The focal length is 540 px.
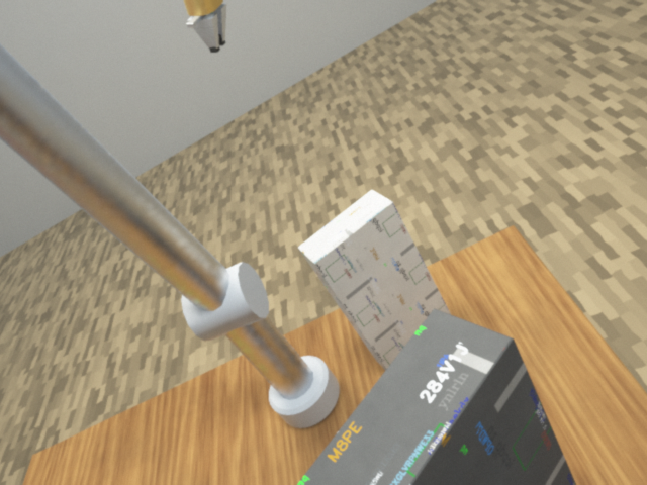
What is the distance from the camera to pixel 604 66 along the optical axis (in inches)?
77.03

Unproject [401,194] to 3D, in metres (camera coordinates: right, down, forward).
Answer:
(0.285, -0.175, 1.969)

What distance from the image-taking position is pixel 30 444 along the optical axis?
1.931 m

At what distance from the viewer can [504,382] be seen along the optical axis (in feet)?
0.997

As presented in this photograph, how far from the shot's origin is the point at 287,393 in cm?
56.3

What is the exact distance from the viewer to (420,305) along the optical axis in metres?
0.547

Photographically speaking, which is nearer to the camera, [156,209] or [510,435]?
[510,435]

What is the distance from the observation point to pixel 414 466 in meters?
0.272

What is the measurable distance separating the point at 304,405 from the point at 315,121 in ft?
7.768

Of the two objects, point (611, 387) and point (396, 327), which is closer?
point (611, 387)

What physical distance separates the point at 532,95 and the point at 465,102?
10.86 inches

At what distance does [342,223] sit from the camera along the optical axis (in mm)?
493

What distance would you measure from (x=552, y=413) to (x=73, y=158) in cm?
43.2

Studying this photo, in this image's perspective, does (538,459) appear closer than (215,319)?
Yes

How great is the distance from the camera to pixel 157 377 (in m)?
1.866

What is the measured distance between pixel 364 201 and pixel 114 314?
2081 millimetres

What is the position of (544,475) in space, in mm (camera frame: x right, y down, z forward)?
(147, 155, 362)
